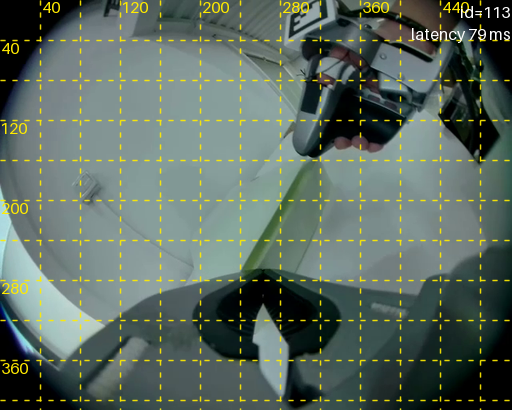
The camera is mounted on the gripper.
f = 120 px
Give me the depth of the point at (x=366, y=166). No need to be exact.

18 centimeters

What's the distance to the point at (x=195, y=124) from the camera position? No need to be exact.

49 centimeters

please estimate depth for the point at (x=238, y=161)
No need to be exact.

63 centimeters

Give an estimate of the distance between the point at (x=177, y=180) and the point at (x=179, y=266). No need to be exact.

33 centimeters

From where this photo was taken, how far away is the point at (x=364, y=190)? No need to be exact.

16 centimeters

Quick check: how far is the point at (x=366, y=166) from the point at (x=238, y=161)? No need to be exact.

57 centimeters

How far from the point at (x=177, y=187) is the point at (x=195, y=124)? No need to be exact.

34 centimeters

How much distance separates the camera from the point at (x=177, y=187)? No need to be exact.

42 centimeters

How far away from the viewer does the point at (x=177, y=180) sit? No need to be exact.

42 centimeters

